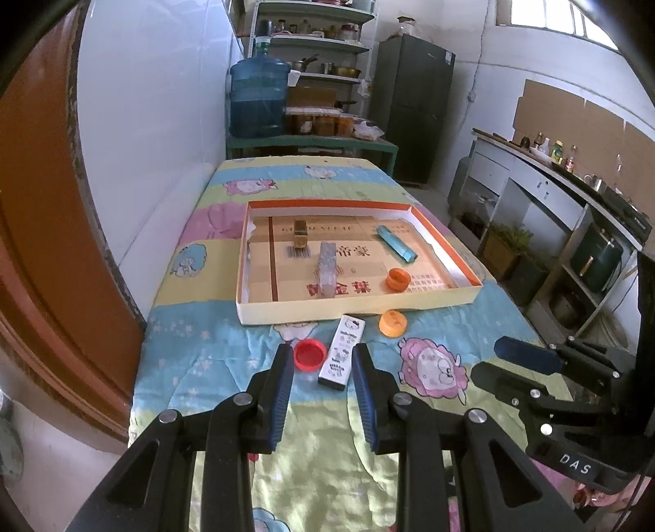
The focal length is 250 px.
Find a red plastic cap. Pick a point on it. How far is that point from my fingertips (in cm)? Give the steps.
Where the fingertips would meet: at (323, 352), depth ~ 13.1 cm
Red plastic cap: at (310, 355), depth ~ 22.1 cm
Ahead = object depth - fingertip depth = 22.1 - 13.1 = 9.0 cm
Right of the fingertips ~ -1.2 cm
Down from the fingertips ~ 2.7 cm
Straight-line distance = sqrt(ahead**2 + right**2 + down**2) = sqrt(9.0**2 + (-1.2)**2 + 2.7**2) = 9.5 cm
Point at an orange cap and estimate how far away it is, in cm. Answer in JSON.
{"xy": [398, 279], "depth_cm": 31.5}
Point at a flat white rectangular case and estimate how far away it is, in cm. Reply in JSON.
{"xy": [342, 353], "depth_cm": 22.3}
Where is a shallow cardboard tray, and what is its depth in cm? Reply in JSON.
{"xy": [356, 304], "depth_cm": 25.1}
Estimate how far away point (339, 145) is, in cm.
102.1
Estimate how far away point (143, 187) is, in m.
0.22
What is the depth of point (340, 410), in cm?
19.3
